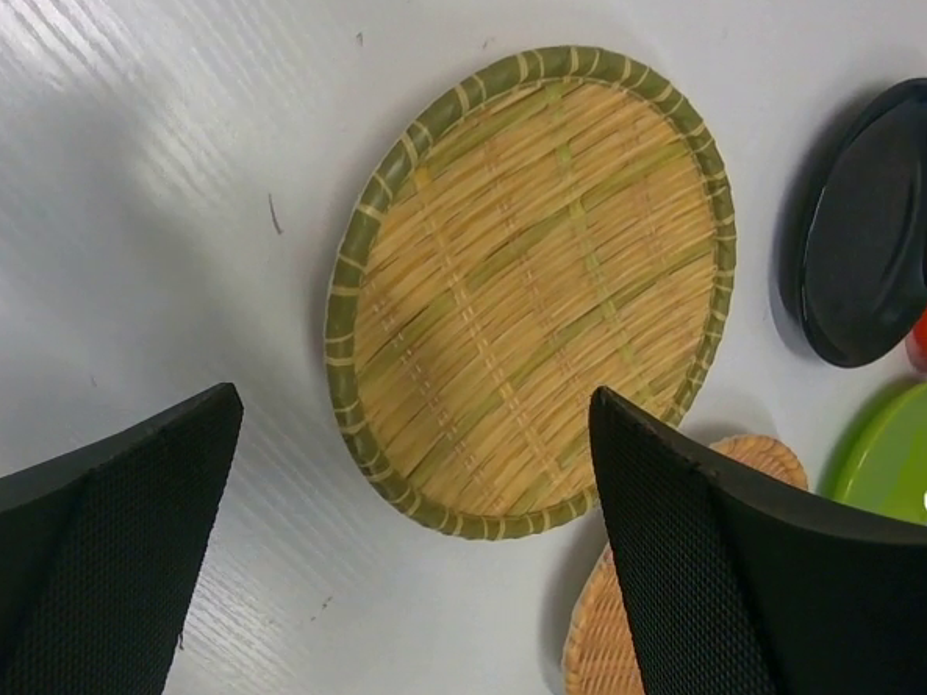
How far is the lime green plate at (884, 470) from the end of the gripper fingers? (Unit: centimeters) Just the number.
42.2
How far is the tan plate at (536, 255) from the end of the gripper fingers? (Unit: centimeters) Just the number.
9.5
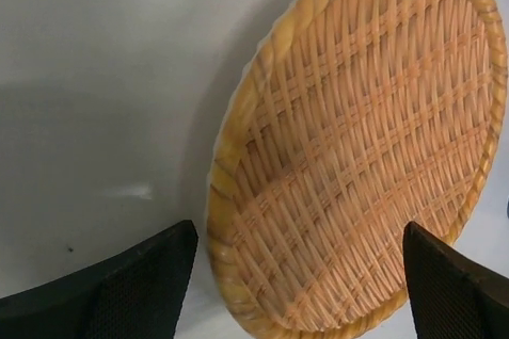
How far is the tan plate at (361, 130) from the end of the gripper fingers? (Unit: centimeters) Just the number.
5.3
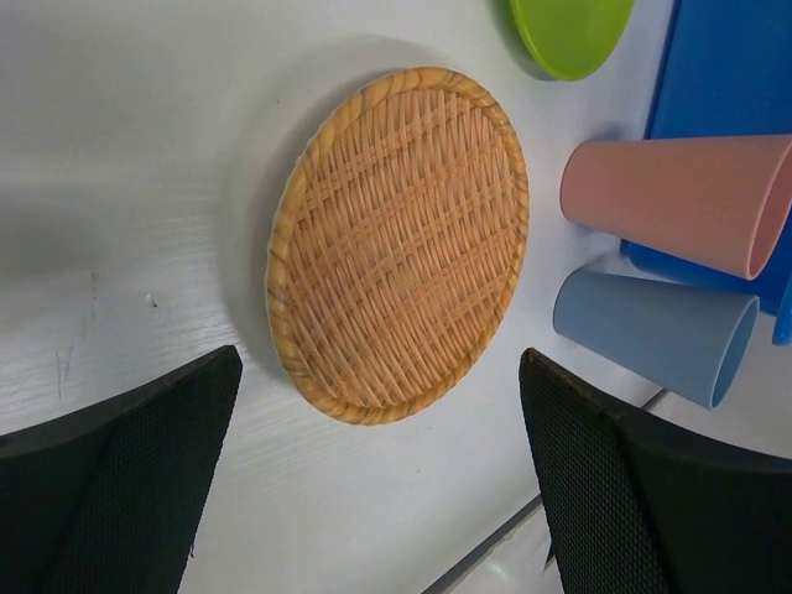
How far is the tan plate at (400, 234) from the end of the gripper fingers? (Unit: centimeters) Just the number.
10.5
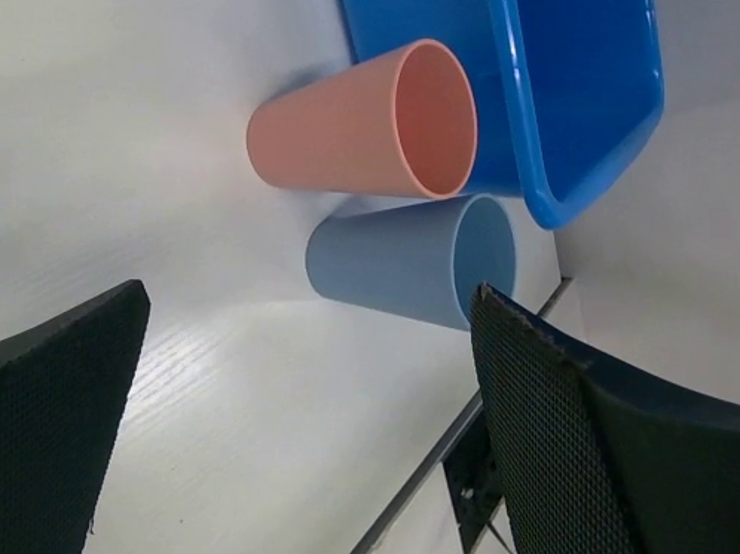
How far is the blue cup at (415, 262) from the end of the gripper fingers? (Unit: centimeters) Just the number.
20.5
